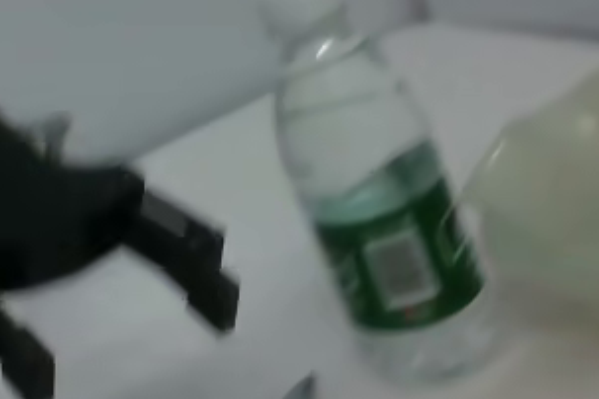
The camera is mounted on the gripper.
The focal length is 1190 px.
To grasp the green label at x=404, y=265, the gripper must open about 2.1 in.
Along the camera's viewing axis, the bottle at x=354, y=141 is 18.2 in out.
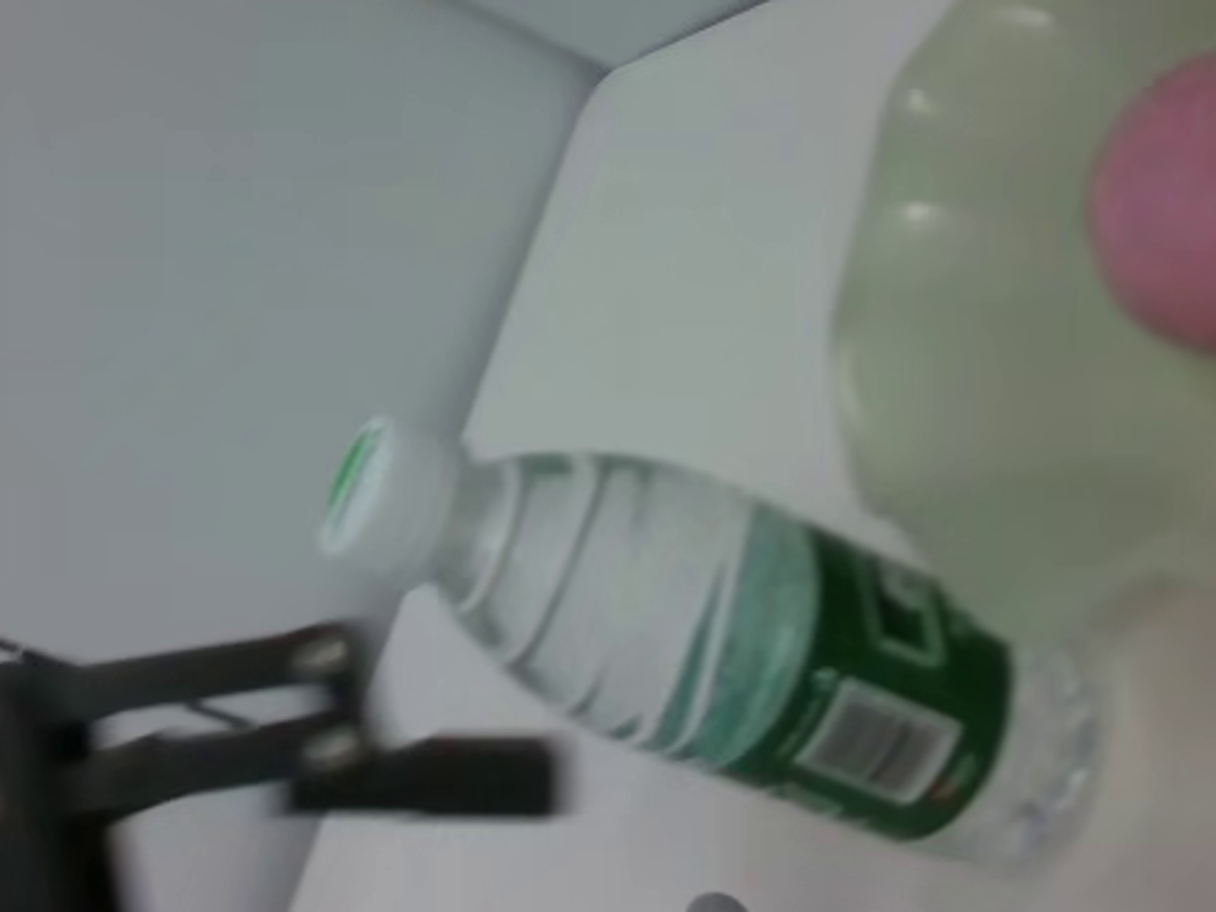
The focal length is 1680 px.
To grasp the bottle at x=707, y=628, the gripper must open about 2.2 in.
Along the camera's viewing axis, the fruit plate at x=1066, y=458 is 15.6 in out.
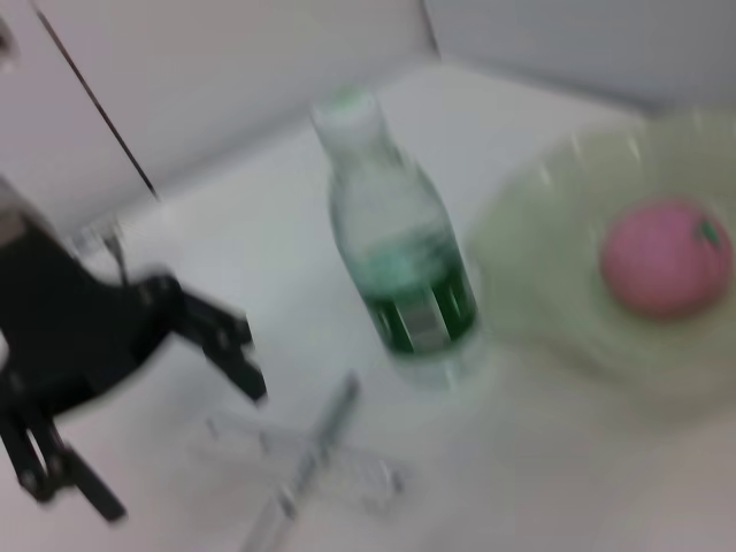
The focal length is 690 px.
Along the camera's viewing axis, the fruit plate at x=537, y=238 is 17.1 in out.
